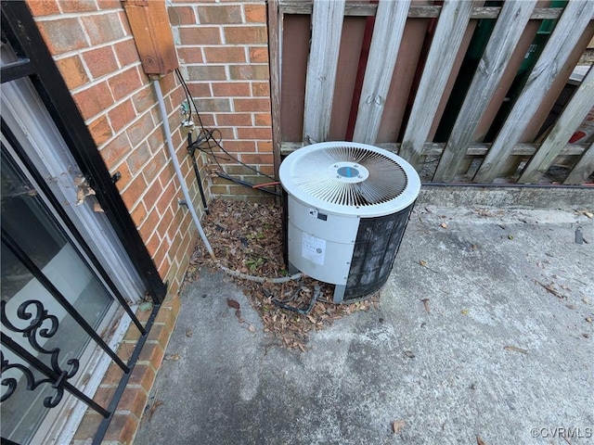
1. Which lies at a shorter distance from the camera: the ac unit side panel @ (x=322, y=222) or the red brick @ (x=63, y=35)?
the red brick
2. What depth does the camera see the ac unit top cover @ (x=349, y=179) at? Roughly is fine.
1.5 metres
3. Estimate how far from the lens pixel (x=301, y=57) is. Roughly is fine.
1.9 metres
